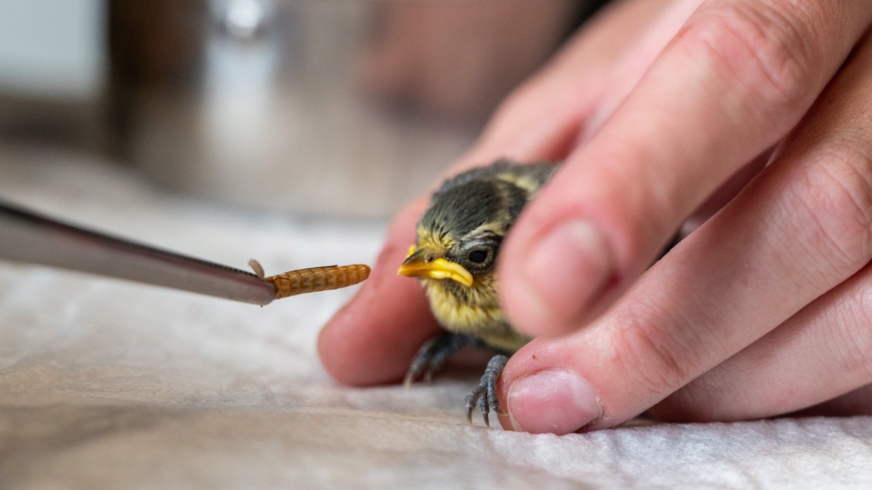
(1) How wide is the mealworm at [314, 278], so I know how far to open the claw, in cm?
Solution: 0.4 cm
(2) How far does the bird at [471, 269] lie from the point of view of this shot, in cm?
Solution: 18.7 cm
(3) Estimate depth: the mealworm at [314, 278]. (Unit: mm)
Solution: 166 mm
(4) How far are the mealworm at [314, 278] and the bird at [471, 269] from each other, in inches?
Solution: 1.3 in
